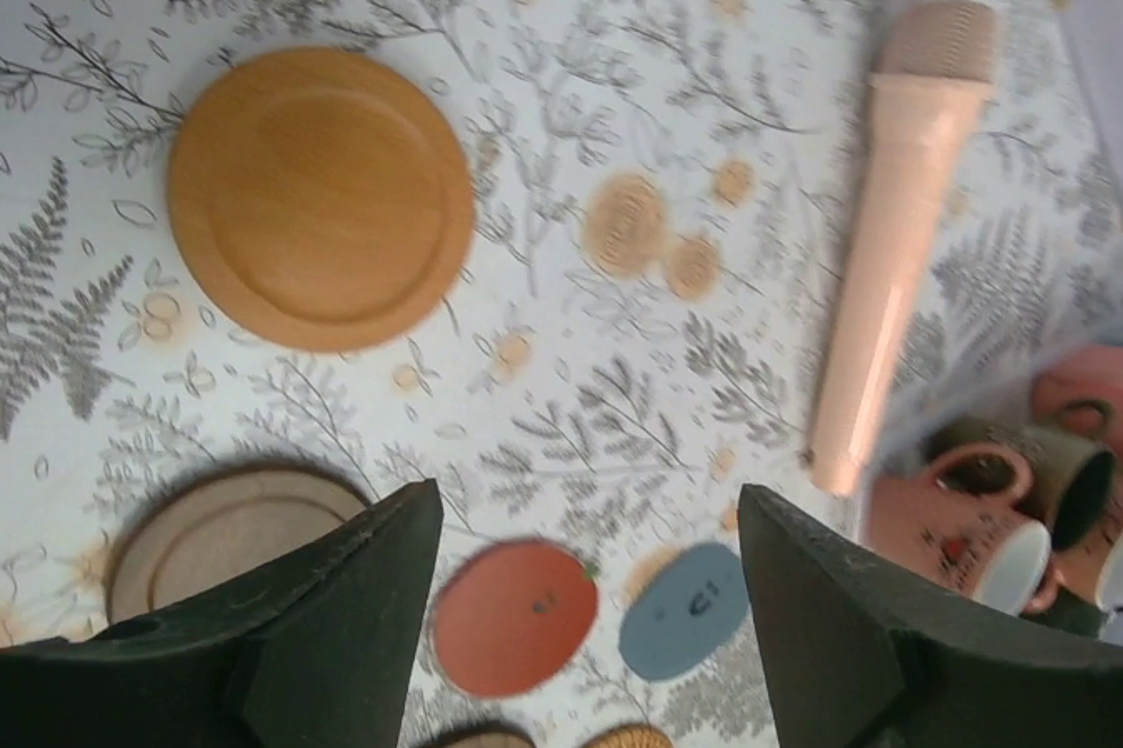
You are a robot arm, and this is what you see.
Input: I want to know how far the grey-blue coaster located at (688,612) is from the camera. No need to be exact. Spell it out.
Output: thirty-nine centimetres
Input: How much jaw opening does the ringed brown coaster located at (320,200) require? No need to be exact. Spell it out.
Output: nine centimetres
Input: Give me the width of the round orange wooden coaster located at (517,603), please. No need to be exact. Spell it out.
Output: eight centimetres
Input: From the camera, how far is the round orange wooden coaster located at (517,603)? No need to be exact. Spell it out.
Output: thirty-two centimetres
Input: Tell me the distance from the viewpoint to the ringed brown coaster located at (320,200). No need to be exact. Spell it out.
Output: twenty-two centimetres
